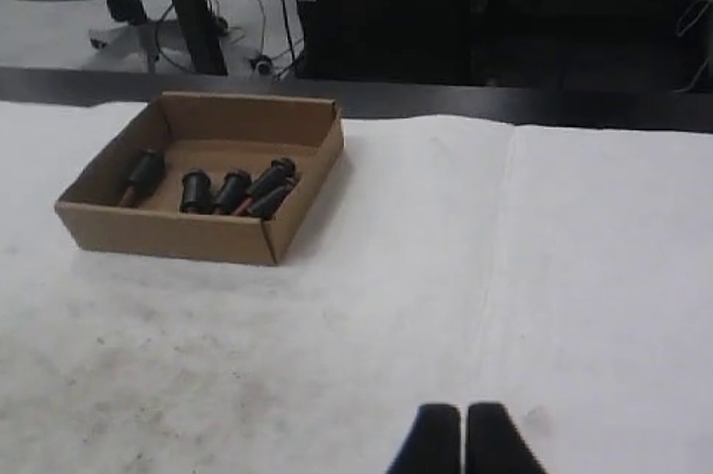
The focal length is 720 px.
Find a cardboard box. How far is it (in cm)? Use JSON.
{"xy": [205, 131], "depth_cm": 60.6}
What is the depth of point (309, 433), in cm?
38.5
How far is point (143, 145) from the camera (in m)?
0.577
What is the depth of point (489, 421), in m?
0.106
